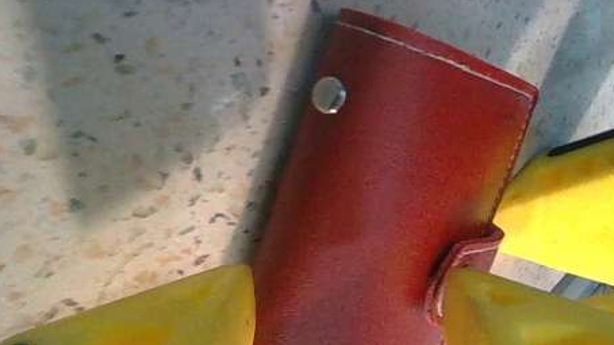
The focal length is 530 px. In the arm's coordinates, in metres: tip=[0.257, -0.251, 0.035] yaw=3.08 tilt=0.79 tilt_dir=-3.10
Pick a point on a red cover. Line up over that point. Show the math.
Red cover: pixel (396, 177)
Where the gripper would land: (303, 263)
Offset right in the image ≈ 0.018 m
Offset up in the image ≈ 0.015 m
Image right, in the arm's axes = (cos(yaw), sin(yaw)) = (cos(3.08), sin(3.08)) = (-0.998, 0.062)
Image up, in the arm's axes = (-sin(yaw), cos(yaw)) = (-0.062, -0.998)
Move = offset right * image right + offset up * image up = 0.018 * (-0.998, 0.062) + 0.015 * (-0.062, -0.998) = (-0.019, -0.014) m
Target = tip + move = (0.257, -0.251) + (-0.019, -0.014) = (0.238, -0.265) m
Length of the move = sqrt((-0.019)^2 + (-0.014)^2) = 0.024 m
Lined up before the move (within 0.02 m)? 0.024 >= 0.02, so no
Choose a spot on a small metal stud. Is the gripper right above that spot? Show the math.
Small metal stud: pixel (327, 95)
Where the gripper would land: (303, 263)
Offset right in the image ≈ 0.010 m
Offset up in the image ≈ 0.032 m
Image right, in the arm's axes = (cos(yaw), sin(yaw)) = (cos(3.08), sin(3.08)) = (-0.998, 0.062)
Image up, in the arm's axes = (-sin(yaw), cos(yaw)) = (-0.062, -0.998)
Move = offset right * image right + offset up * image up = 0.010 * (-0.998, 0.062) + 0.032 * (-0.062, -0.998) = (-0.012, -0.031) m
Target = tip + move = (0.257, -0.251) + (-0.012, -0.031) = (0.245, -0.282) m
Length of the move = sqrt((-0.012)^2 + (-0.031)^2) = 0.033 m
Lined up (within 0.02 m)? 0.033 >= 0.02, so no
